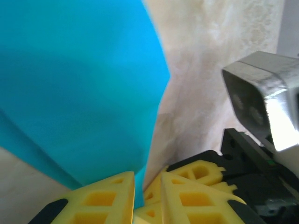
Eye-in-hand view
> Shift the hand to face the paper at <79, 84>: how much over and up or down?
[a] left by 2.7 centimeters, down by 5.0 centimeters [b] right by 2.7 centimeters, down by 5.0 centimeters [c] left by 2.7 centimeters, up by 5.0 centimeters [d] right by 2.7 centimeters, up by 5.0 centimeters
c
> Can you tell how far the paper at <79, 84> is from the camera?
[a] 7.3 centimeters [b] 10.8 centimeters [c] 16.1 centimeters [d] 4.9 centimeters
a
